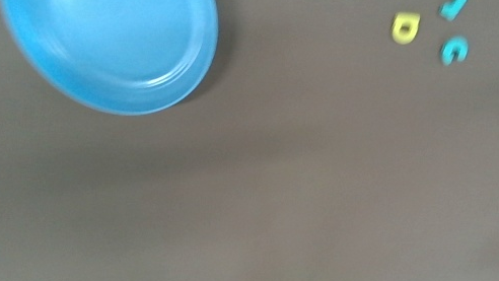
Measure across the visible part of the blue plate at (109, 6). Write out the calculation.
True size ≈ 19.7 cm
Opposite edges: (5, 17), (216, 17)
Apparent size = 216 - 5 = 211 px
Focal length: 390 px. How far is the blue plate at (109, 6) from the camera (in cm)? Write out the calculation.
Depth = focal length · true size / apparent size = 390 · 19.7 / 211 = 36.4 cm
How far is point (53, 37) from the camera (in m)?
0.390
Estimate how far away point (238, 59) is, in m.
0.415
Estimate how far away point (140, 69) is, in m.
0.412
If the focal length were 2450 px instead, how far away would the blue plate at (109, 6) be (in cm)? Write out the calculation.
Depth = focal length · true size / apparent size = 2450 · 19.7 / 211 = 228.7 cm
